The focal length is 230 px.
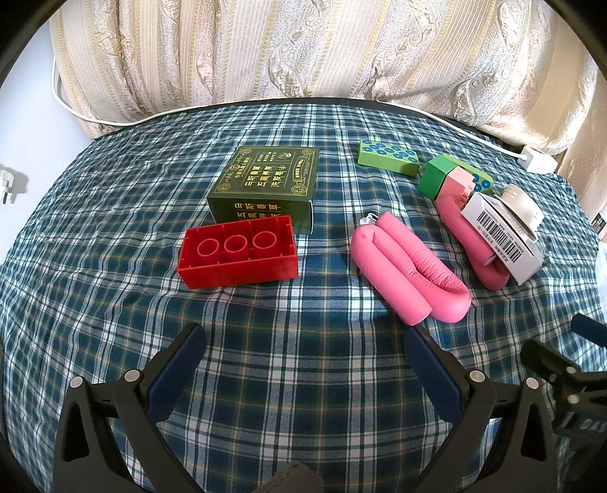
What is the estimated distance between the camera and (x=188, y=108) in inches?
14.50

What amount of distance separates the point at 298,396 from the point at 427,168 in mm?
198

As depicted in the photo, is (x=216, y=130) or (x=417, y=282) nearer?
(x=417, y=282)

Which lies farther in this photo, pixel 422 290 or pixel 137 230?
pixel 137 230

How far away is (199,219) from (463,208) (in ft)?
0.646

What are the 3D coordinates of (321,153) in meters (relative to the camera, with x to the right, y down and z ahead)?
(0.020, -0.106, 0.227)

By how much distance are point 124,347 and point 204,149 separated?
0.233 meters

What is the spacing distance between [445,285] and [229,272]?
0.122 meters

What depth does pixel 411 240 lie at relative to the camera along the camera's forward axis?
0.437 ft

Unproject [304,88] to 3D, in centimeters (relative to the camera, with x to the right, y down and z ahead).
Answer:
(0.4, -31.1, 35.4)

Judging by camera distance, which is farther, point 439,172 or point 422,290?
point 439,172

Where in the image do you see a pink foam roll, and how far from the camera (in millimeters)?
(406, 269), 125 millimeters

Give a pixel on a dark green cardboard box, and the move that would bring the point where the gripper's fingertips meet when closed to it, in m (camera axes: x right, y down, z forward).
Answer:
(266, 182), offset (-0.024, -0.082, 0.015)

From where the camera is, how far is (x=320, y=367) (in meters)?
0.105

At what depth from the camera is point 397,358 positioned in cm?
10.5

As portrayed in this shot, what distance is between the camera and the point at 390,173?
210 mm

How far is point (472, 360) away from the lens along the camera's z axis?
9.9cm

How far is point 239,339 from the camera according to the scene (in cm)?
11.3

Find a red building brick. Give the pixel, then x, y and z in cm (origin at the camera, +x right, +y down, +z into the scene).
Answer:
(239, 252), at (-3.3, -0.1, 12.0)

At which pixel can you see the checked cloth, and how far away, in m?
(266, 379), 0.101 m

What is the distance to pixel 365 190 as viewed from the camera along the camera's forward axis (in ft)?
0.615
